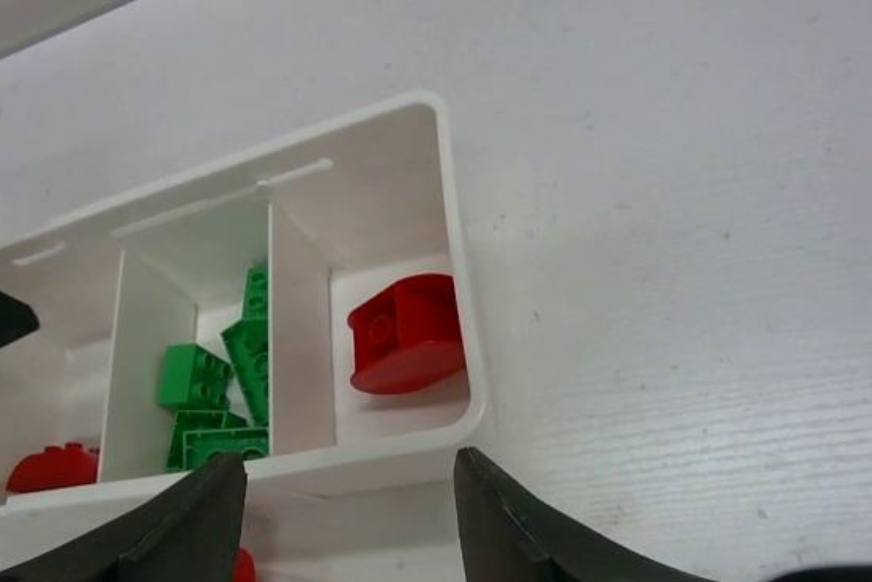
sideways offset the red block at (x=407, y=335) vs gripper
No need to be exact. Answer: 20 millimeters right.
Sideways move to line up with the green brick at (x=194, y=374), please. No need to be exact. Answer: 82 millimeters left.
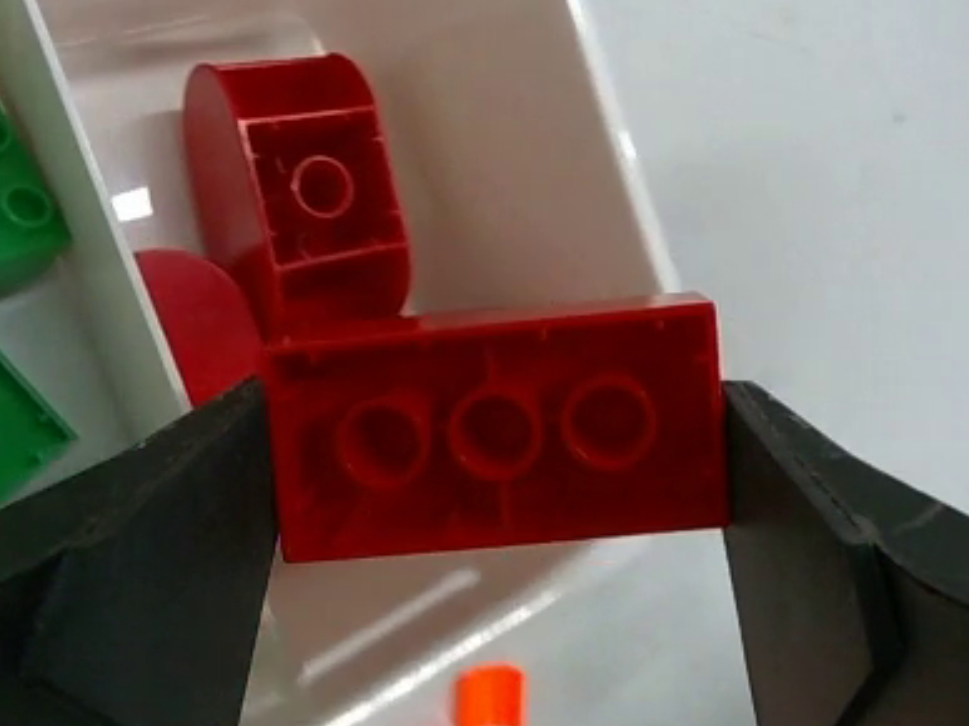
sideways offset the red block at (x=441, y=431) vs gripper
No need to be exact. Answer: 9 millimeters left.
